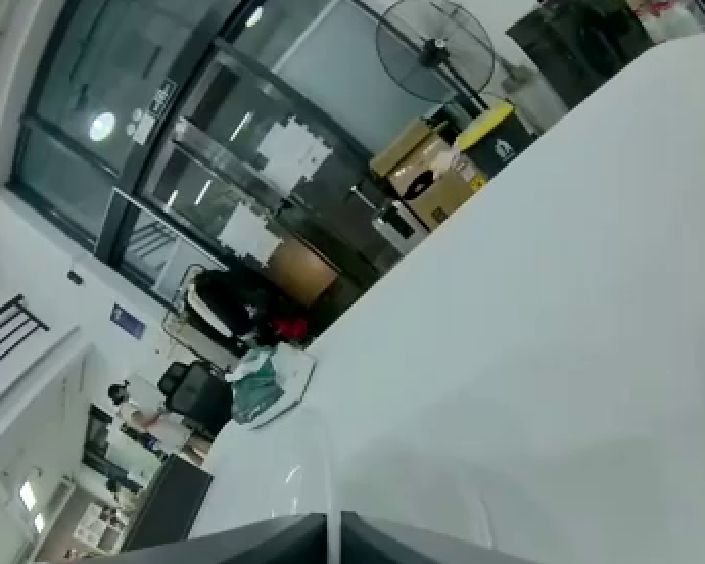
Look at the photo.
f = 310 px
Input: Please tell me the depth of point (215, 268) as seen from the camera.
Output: Approximately 3115 millimeters.
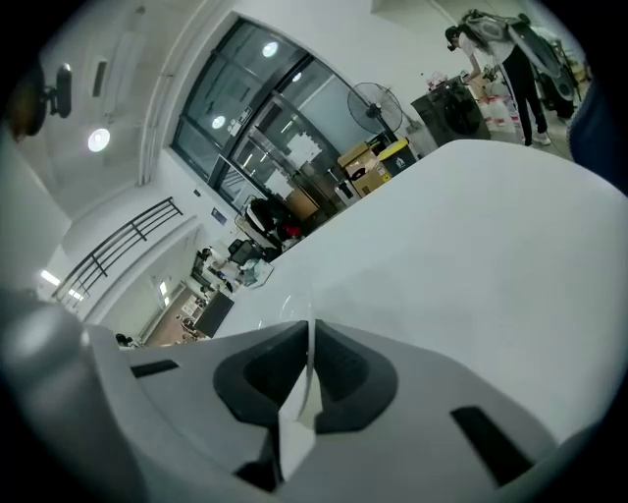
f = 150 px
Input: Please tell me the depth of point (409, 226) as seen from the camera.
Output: Approximately 189 millimeters.
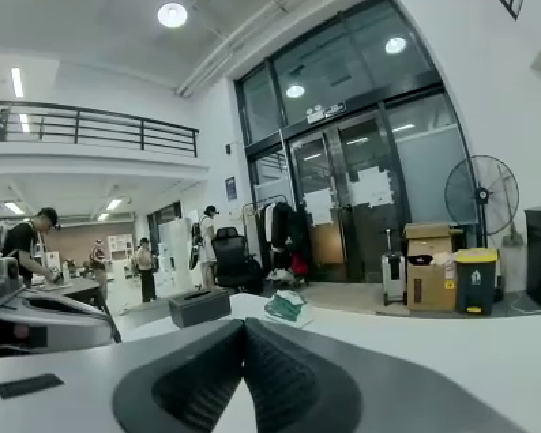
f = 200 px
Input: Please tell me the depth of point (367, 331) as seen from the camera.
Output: Approximately 503 millimeters.
